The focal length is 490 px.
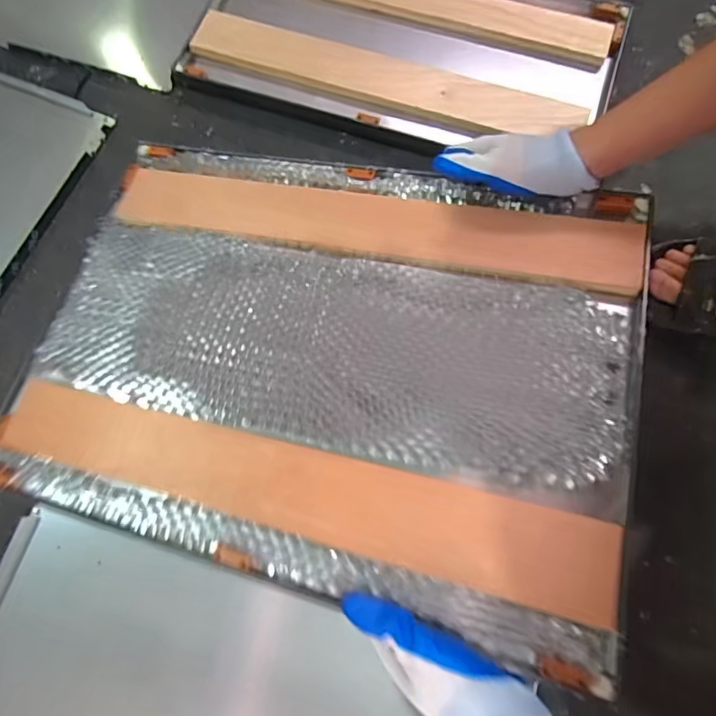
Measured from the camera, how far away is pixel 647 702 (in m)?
0.49

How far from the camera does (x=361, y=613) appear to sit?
34.9 cm

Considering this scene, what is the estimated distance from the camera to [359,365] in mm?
452

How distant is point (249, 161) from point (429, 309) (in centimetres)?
27.9

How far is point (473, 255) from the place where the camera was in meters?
0.46

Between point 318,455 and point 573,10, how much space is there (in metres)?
0.70

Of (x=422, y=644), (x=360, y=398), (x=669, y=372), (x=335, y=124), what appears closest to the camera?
(x=422, y=644)

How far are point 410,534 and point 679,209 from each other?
21.40 inches

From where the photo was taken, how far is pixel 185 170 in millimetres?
559

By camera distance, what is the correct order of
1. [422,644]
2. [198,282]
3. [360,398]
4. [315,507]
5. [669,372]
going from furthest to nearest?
[669,372]
[198,282]
[360,398]
[315,507]
[422,644]

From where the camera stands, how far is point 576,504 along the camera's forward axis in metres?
0.38

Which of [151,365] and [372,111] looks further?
[372,111]

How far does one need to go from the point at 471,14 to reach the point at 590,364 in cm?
54.0

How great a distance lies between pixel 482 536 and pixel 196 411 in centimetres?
27.0

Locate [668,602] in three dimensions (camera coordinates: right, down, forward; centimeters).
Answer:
(31.1, 24.5, 50.8)

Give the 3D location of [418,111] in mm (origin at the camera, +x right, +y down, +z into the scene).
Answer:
(79, -321, 630)

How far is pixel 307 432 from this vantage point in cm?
43.3

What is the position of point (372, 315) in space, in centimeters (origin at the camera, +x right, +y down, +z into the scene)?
(1.3, -4.0, 46.3)

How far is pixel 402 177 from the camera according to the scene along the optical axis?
509mm

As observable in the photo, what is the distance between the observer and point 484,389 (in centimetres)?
42.0

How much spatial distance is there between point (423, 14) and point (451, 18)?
38 millimetres

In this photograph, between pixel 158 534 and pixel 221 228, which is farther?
pixel 221 228

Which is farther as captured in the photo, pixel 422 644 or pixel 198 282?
pixel 198 282
